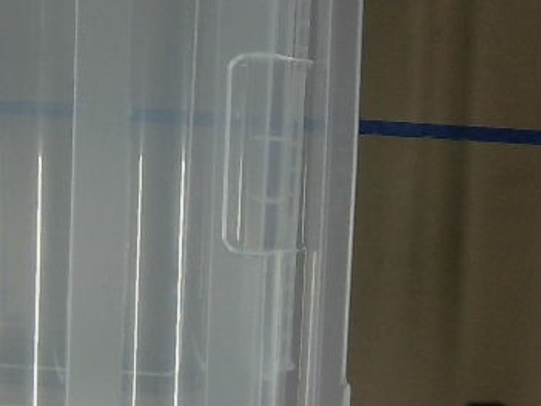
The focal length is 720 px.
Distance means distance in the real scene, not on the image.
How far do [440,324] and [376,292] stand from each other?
4.9cm

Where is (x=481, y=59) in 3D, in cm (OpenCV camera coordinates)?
(14.2, -9.7, 49.9)

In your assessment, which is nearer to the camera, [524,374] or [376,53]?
[376,53]

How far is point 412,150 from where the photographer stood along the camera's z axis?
1.644 ft

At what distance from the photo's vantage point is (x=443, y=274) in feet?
1.682

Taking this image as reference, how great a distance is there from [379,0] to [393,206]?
0.457 feet

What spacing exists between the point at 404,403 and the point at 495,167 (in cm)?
17.4

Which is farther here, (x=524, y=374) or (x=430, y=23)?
(x=524, y=374)

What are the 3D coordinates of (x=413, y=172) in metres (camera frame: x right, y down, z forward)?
(0.097, -0.021, 0.503)

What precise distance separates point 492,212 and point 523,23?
0.129 meters

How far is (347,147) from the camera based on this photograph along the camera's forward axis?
1.010ft

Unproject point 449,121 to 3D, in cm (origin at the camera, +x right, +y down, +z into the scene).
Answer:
(12.0, -5.6, 50.2)

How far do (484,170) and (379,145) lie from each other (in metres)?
0.073

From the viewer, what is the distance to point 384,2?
48.8 cm

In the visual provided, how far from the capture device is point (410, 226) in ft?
1.662

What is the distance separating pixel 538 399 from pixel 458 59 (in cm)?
24.1

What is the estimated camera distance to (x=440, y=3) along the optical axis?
1.616 ft

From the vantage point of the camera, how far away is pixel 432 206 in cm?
50.7

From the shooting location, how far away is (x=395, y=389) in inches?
20.38

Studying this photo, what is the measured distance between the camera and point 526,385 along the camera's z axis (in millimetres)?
527
